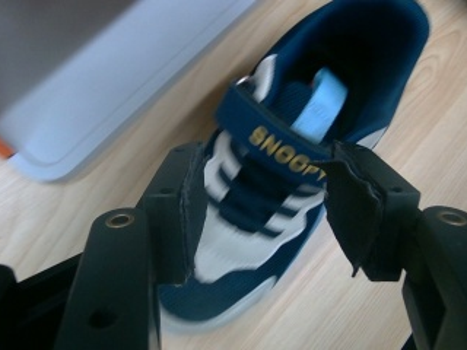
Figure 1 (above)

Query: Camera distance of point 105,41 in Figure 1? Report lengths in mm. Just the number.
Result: 219
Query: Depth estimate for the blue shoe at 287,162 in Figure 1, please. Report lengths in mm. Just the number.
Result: 143
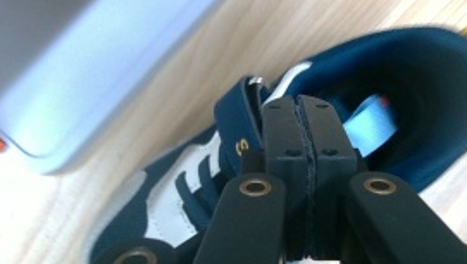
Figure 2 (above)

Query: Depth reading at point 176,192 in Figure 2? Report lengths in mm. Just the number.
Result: 172
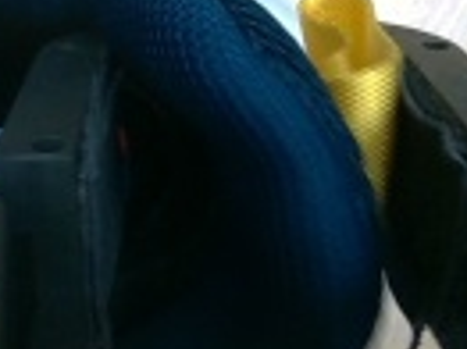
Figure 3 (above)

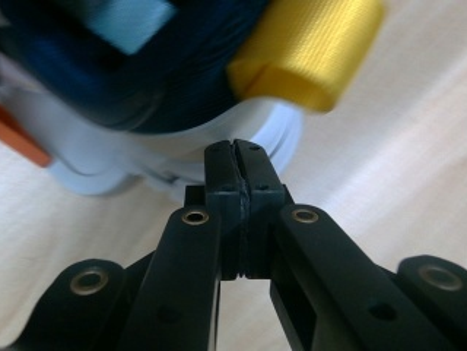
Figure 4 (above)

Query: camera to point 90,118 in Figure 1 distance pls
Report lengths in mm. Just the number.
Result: 209
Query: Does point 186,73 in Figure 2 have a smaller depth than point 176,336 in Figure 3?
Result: No.
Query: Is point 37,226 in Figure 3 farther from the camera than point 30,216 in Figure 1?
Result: No.
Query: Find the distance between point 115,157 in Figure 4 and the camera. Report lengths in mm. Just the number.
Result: 159
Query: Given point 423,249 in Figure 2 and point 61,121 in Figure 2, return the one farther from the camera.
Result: point 61,121 in Figure 2
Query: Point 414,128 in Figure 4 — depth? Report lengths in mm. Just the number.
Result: 191
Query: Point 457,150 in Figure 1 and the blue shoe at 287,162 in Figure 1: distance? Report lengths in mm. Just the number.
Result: 192
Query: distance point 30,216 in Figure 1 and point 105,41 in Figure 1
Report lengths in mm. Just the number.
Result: 126
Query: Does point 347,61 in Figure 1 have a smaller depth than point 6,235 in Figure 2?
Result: Yes.
